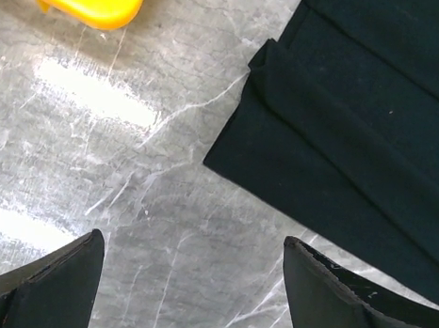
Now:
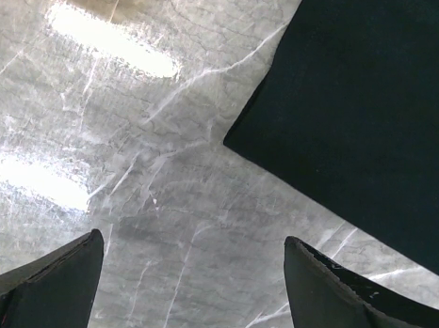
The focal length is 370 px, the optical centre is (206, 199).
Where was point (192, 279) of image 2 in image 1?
[179, 281]
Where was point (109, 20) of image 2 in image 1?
[111, 66]
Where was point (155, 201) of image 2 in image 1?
[147, 212]
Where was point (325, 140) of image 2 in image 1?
[285, 160]
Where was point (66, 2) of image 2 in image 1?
[77, 53]
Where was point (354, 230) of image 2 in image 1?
[315, 236]
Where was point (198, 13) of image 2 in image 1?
[181, 62]
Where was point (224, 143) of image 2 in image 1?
[204, 163]
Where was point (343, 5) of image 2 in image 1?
[293, 56]
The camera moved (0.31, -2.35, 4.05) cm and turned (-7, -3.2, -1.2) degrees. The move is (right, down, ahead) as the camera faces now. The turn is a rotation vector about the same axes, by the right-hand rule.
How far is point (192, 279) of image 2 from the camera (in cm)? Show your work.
In image 1: (179, 281)
Lens distortion: small
Without the rotation = (179, 281) rotated by (7, 3.2, 1.2) degrees = (199, 234)
Shift in y = 234 - 279 = -45 px
Pixels from centre = 234 - 199 = 35 px
Depth = (focal length × move down - pixels from centre × move ahead) / shift = (370 × (-2.35) - 35 × 4.05) / (-45) = (-869.5 - 141.75) / (-45) = -1011.25 / (-45) = 22.5 cm
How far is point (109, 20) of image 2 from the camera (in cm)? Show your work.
In image 1: (111, 66)
Lens distortion: small
Without the rotation = (111, 66) rotated by (7, 3.2, 1.2) degrees = (132, 13)
Shift in x = 132 - 109 = 23 px
Pixels from centre = 132 - 206 = -74 px
Depth = (focal length × move right - pixels from centre × move ahead) / shift = (370 × 0.31 - (-74) × 4.05) / 23 = (114.7 - (-299.7)) / 23 = 414.4 / 23 = 18.0 cm
